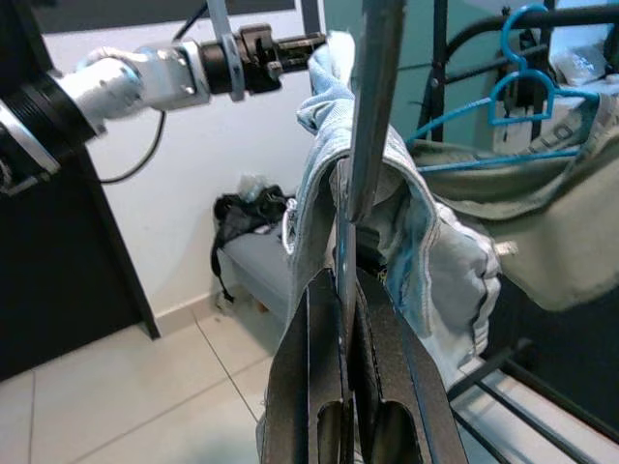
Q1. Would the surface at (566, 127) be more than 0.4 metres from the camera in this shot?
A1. Yes.

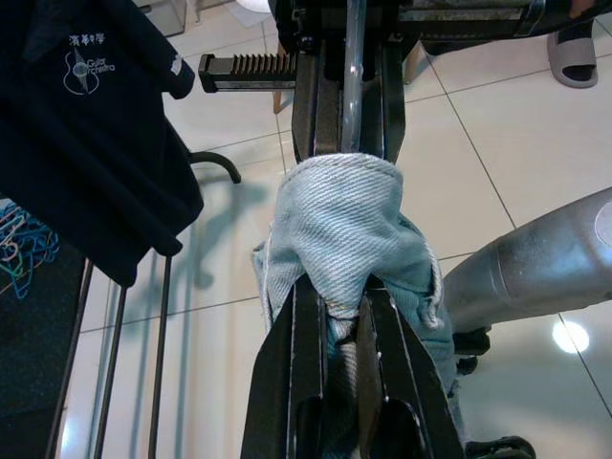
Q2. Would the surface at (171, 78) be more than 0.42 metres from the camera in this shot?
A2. Yes.

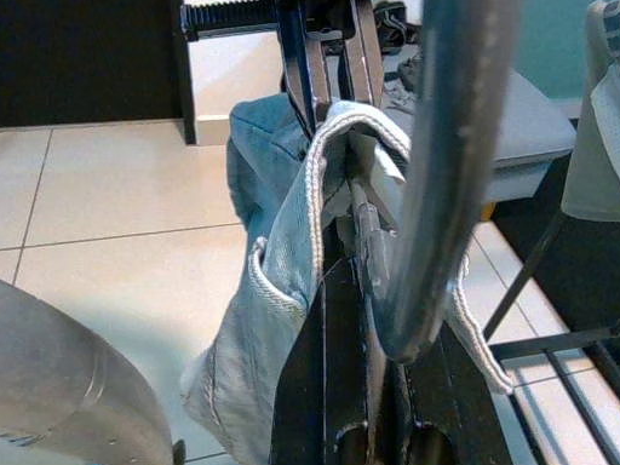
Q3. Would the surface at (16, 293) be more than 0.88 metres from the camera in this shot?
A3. No.

